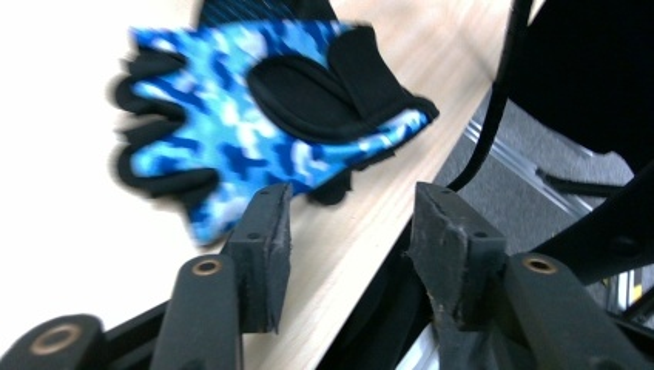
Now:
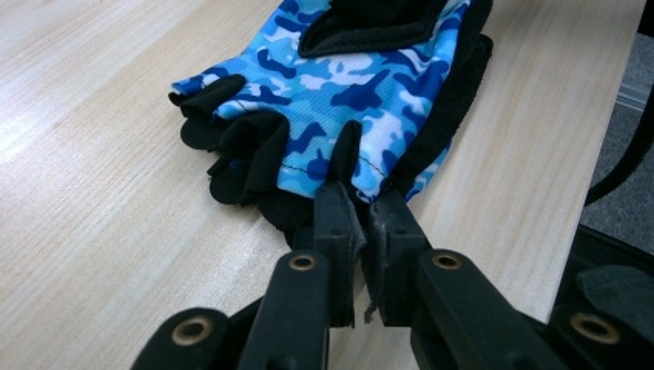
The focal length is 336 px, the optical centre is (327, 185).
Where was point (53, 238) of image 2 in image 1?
out of view
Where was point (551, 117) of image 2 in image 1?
hidden
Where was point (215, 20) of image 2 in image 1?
out of view
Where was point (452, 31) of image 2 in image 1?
moved
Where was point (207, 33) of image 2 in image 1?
out of view
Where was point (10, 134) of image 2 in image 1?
out of view
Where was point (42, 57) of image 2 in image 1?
out of view
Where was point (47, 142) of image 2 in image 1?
out of view
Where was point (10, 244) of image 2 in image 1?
out of view
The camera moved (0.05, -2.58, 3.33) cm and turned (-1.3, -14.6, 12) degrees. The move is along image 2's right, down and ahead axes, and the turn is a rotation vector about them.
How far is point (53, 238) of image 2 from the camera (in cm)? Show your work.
Match in image 1: out of view, so can't triangulate
Estimated depth ≈ 11.4 cm
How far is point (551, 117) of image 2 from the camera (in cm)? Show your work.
Match in image 1: hidden, so can't triangulate
Estimated depth ≈ 13.6 cm
